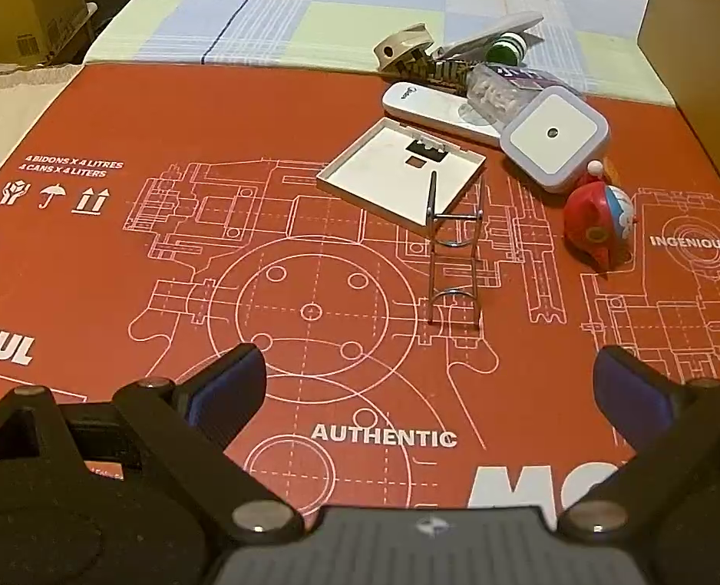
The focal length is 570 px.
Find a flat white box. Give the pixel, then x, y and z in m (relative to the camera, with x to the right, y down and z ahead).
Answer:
[401, 170], at (0.029, -0.085, 0.393)

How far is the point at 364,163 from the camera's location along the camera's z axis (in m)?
0.40

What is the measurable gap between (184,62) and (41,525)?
0.50 metres

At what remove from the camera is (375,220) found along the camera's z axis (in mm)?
364

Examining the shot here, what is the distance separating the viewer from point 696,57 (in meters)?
0.41

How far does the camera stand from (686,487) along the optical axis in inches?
2.64

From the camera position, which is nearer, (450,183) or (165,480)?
(165,480)

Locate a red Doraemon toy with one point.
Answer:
[599,225]

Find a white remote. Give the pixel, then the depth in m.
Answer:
[434,111], 0.419 m

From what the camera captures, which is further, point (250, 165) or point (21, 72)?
point (21, 72)

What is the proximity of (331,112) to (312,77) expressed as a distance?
0.06 meters

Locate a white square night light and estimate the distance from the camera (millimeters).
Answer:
(553, 135), 365 millimeters

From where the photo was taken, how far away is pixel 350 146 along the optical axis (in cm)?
41.1

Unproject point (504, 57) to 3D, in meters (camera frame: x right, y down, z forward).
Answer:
(0.125, -0.206, 0.466)

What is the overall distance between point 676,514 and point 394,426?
22.3 cm

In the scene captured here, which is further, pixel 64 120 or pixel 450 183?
pixel 64 120

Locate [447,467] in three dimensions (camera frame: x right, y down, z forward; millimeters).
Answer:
(39, 84, 263)

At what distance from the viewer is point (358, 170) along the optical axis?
15.45 inches

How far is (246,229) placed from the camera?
0.36m

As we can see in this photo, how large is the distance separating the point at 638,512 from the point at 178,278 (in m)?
0.30

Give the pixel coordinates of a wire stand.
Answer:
(455,254)

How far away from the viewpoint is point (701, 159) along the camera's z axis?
0.42m
